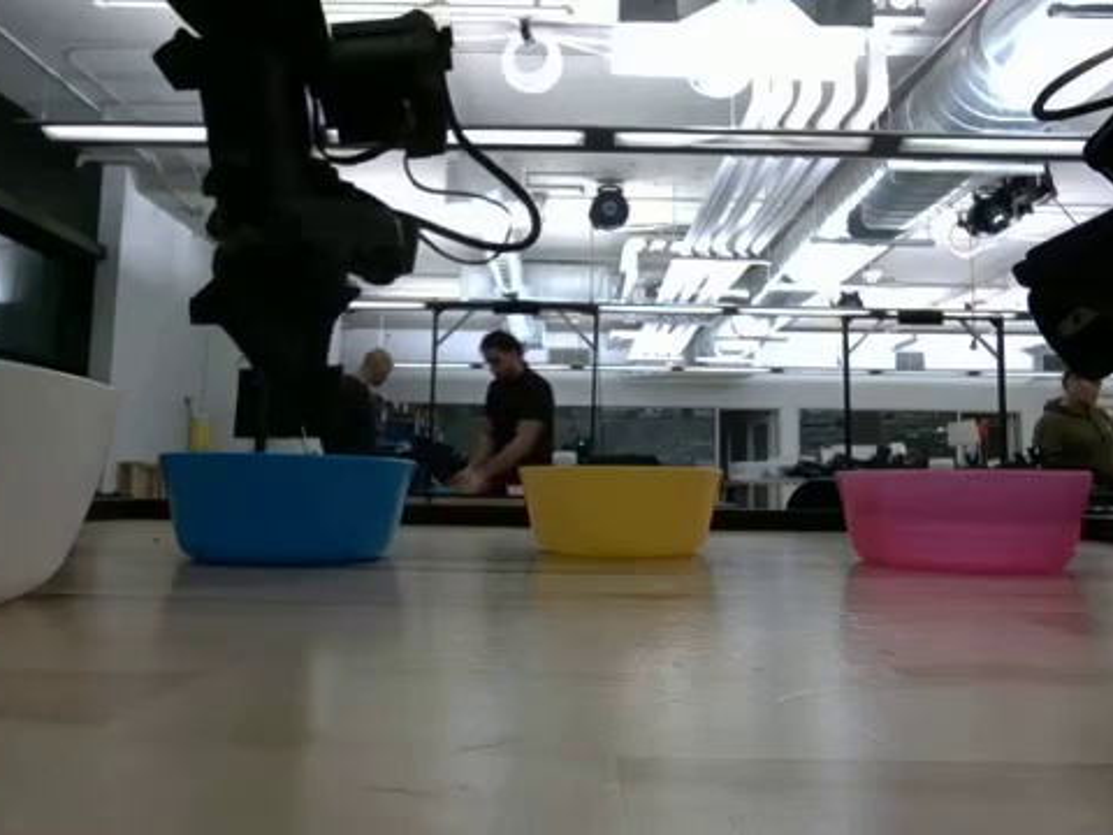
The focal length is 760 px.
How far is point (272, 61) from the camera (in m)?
0.41
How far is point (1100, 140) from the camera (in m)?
0.39
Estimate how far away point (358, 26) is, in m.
0.43
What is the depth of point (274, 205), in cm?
40.1
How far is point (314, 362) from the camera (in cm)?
41.6
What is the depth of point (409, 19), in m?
0.44
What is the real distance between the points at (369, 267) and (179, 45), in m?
0.15
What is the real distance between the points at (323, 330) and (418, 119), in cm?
13.2
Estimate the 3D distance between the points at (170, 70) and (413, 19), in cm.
13.7
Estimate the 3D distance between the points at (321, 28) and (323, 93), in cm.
3.4
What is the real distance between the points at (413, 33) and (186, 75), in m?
0.13
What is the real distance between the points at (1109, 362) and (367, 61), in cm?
42.7
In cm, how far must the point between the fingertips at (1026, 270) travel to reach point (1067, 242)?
1.9
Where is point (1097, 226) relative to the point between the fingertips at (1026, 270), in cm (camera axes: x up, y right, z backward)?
1.8, 2.7, 0.9
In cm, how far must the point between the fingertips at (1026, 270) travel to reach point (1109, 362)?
10.0
